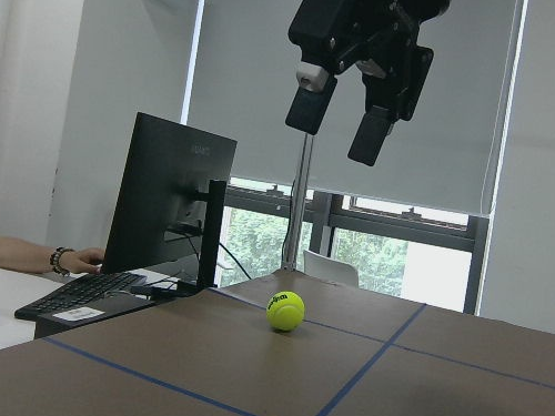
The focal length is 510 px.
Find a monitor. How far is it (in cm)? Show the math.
Pixel: (168, 216)
Edge pixels: (159, 263), (191, 127)
Span in the image = √((191 − 159)² + (263 − 127)²) = 140 px
Actual span ≈ 31.3 cm
Depth = focal length × actual span ÷ span in the image = 510 × 31.3 ÷ 140 = 114.0 cm
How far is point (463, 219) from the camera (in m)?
2.653
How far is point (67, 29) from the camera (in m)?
2.066
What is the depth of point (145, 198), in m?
1.042
